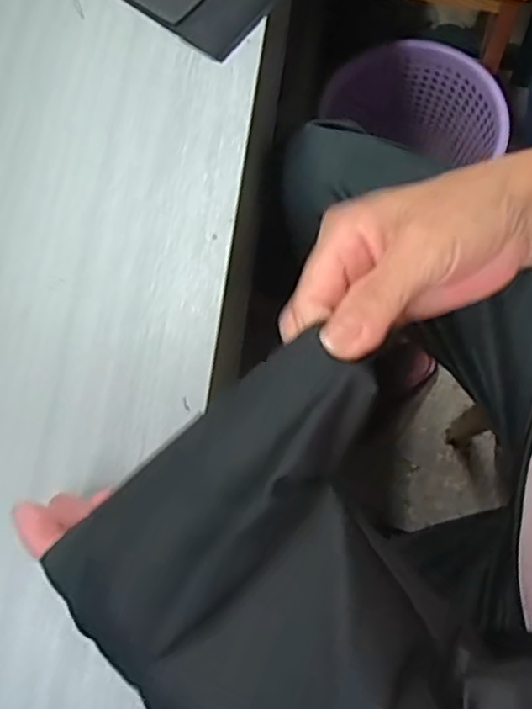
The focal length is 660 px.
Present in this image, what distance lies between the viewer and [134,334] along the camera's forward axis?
419 millimetres

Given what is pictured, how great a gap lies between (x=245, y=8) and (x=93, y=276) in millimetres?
223

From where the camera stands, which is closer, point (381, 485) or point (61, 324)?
point (61, 324)

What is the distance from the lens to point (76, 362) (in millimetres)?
416

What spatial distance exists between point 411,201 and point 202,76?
241 millimetres

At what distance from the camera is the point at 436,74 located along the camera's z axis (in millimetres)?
963

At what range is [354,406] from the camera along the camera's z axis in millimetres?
269

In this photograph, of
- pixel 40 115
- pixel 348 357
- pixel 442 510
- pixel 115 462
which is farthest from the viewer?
pixel 442 510

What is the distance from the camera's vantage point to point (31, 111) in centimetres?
45.7

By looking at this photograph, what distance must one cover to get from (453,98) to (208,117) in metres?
0.662

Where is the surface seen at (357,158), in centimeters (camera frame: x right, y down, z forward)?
(7.1, -15.3, 50.0)

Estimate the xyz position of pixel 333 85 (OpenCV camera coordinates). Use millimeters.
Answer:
(103, -409, 973)

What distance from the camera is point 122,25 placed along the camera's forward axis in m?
0.473

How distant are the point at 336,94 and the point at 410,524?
685 millimetres

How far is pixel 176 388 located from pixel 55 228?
135mm

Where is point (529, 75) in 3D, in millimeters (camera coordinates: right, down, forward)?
(499, -530, 1195)

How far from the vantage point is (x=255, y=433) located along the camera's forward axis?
27.9 centimetres

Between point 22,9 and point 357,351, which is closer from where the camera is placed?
point 357,351

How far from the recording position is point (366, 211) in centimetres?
28.6

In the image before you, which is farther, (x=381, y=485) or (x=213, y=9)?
(x=381, y=485)

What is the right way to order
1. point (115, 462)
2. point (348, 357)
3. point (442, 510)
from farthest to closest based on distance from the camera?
1. point (442, 510)
2. point (115, 462)
3. point (348, 357)

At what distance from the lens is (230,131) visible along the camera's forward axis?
44.2 cm

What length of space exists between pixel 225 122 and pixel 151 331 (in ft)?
0.501
